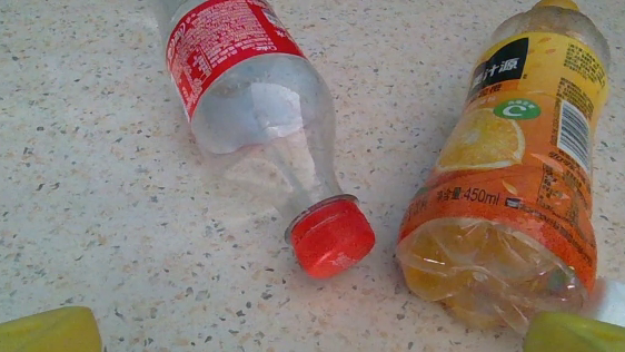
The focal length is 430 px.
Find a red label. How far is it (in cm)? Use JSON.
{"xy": [232, 28], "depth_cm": 18.7}
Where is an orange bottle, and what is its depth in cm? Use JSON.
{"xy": [497, 243], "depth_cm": 13.3}
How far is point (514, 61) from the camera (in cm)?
19.2
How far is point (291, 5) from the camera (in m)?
0.317
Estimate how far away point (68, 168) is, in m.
0.203
